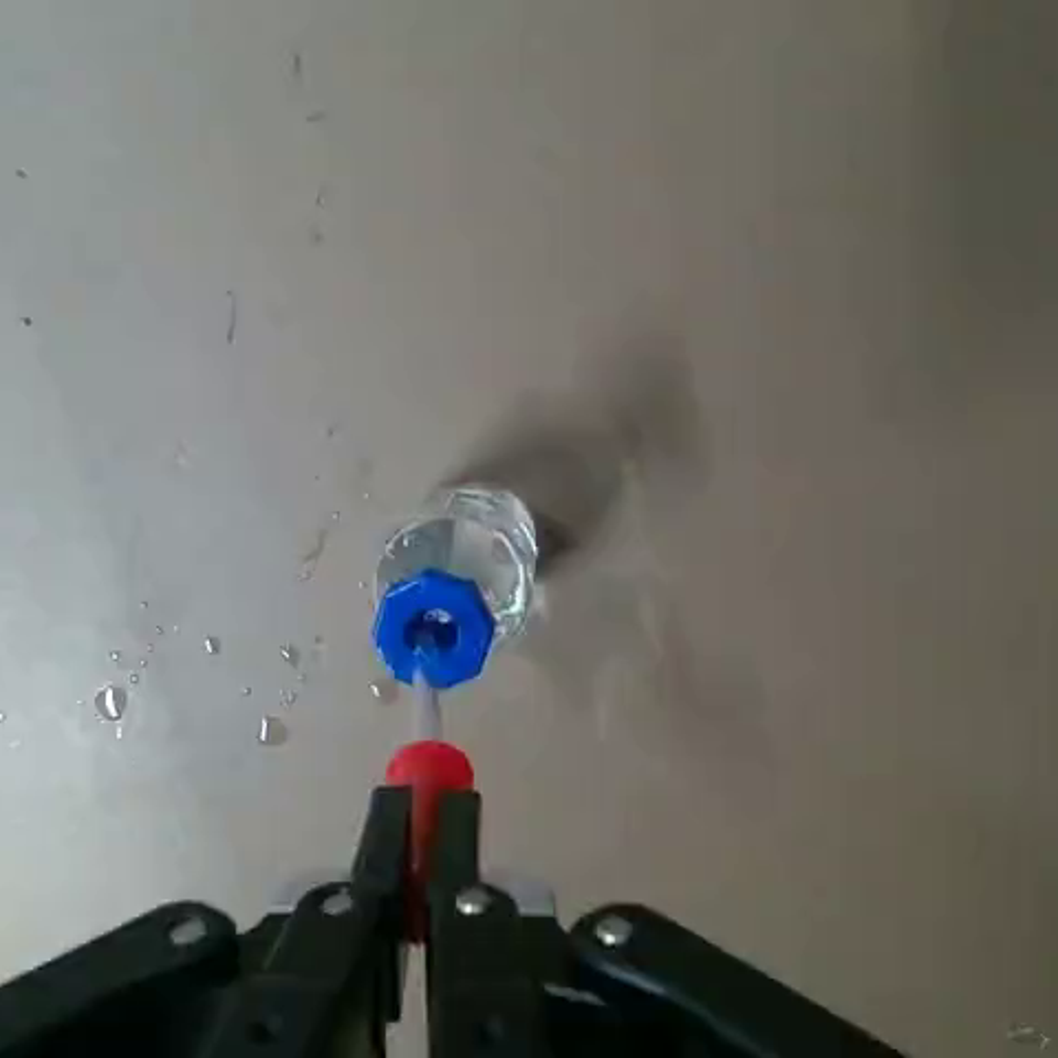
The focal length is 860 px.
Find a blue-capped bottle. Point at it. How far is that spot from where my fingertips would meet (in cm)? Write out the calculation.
Where the fingertips would meet: pixel (430, 831), depth ≈ 15.6 cm
Blue-capped bottle: pixel (457, 571), depth ≈ 26.3 cm
Forward = object depth - fingertip depth = 26.3 - 15.6 = 10.7 cm
Right of the fingertips ≈ 0.3 cm
Down from the fingertips ≈ -4.3 cm
Total distance = √(forward² + right² + down²) = √(10.7² + 0.3² + (-4.3)²) = 11.5 cm
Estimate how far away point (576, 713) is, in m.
0.365
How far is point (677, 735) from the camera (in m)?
0.364
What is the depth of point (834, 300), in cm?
31.7
